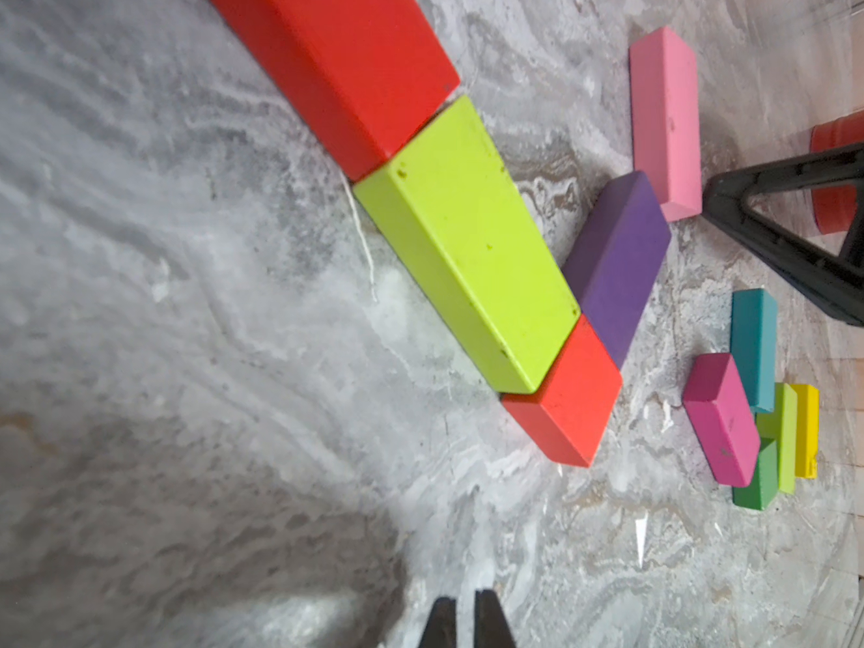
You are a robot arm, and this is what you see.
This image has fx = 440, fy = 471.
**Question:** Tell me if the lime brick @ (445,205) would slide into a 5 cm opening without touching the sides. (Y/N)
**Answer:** Y

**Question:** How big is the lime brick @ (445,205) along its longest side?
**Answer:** about 5.8 cm

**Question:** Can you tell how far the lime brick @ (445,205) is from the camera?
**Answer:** about 9.0 cm

